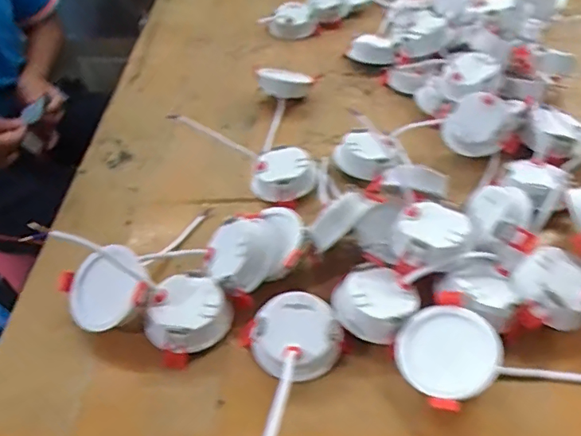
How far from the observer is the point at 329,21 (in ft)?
2.70

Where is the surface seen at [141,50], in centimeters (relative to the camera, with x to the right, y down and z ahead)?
(-22.3, -25.0, 77.4)

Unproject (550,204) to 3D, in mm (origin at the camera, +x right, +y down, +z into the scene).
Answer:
(231, -12, 460)

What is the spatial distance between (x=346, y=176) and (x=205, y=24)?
0.40 metres

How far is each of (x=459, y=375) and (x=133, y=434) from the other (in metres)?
0.24

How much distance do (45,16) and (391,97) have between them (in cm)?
65.9

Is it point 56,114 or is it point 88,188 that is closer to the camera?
point 88,188

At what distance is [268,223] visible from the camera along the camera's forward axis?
472mm

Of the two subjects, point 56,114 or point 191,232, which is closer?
point 191,232

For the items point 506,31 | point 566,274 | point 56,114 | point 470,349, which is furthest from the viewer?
point 56,114

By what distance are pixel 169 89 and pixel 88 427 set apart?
475 millimetres

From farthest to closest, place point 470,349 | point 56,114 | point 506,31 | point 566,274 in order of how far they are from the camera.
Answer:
point 56,114 → point 506,31 → point 566,274 → point 470,349

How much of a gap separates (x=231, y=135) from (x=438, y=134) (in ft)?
0.82

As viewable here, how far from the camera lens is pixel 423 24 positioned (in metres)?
0.69

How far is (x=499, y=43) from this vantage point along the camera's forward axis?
62.6 centimetres

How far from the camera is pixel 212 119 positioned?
2.141 feet

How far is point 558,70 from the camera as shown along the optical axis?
0.63m

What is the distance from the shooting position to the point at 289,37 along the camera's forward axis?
808mm

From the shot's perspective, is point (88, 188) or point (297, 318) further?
point (88, 188)

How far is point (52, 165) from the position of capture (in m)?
0.87

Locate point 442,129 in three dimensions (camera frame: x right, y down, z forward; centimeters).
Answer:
(17.3, -10.1, 59.2)

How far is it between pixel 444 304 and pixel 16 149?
650 millimetres

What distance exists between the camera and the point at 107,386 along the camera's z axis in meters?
0.41
